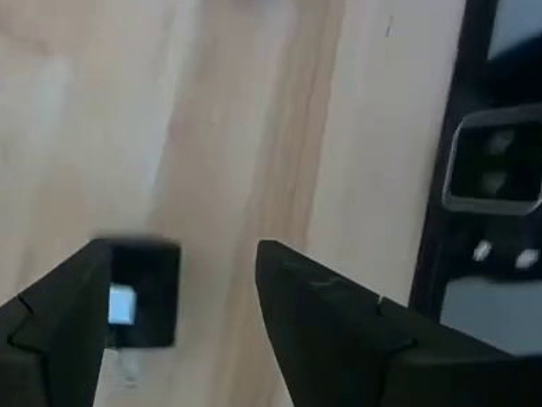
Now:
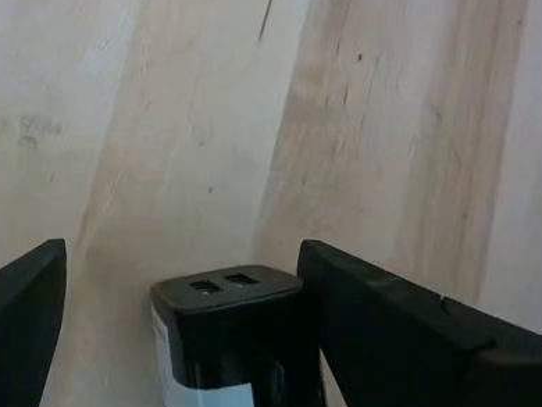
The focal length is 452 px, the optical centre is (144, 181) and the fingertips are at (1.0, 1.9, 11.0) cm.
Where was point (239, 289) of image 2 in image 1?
[134, 243]
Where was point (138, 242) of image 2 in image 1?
[72, 211]
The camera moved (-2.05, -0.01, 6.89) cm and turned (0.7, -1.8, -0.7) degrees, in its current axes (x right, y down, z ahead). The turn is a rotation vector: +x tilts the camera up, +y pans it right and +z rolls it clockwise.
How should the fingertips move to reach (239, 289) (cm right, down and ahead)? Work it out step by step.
Match in image 1: (134, 243)
Lens distortion: small
Without the rotation = (134, 243) rotated by (-0.7, 1.8, 0.7) degrees = (147, 249)
Parallax in x = 147 − 239 = -92 px
Pixels from centre = 147 − 144 = 3 px
Depth = (focal length × move right − pixels from centre × move ahead) / parallax = (452 × (-2.05) − 3 × 6.89) / (-92) = (-926.6 − 20.67) / (-92) = -947.27 / (-92) = 10.3 cm
Right of the camera = (x − centre x) × depth / focal length = (239 − 144) × 10.3 / 452 = 2.2 cm
Down from the camera = (y − centre y) × depth / focal length = (289 − 181) × 10.3 / 452 = 2.5 cm
From the fingertips = (right, down, depth) − fingertips = (2.2, 2.5, 10.3) − (1.0, 1.9, 11.0) = (1.2, 0.6, -0.7) cm
If I closed now, would that point be between the fingertips? yes
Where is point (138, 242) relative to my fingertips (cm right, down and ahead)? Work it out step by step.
Match in image 1: (72, 211)
Lens distortion: small
Without the rotation = (72, 211) rotated by (-0.7, 1.8, 0.7) degrees = (86, 216)
Parallax in x = 86 − 138 = -52 px
Pixels from centre = 86 − 144 = -58 px
Depth = (focal length × move right − pixels from centre × move ahead) / parallax = (452 × (-2.05) − (-58) × 6.89) / (-52) = (-926.6 − (-399.62)) / (-52) = -526.98 / (-52) = 10.1 cm
Right of the camera = (x − centre x) × depth / focal length = (138 − 144) × 10.1 / 452 = -0.1 cm
Down from the camera = (y − centre y) × depth / focal length = (242 − 181) × 10.1 / 452 = 1.4 cm
From the fingertips = (right, down, depth) − fingertips = (-0.1, 1.4, 10.1) − (1.0, 1.9, 11.0) = (-1.1, -0.5, -0.9) cm
If I closed now, would that point be between the fingertips? yes
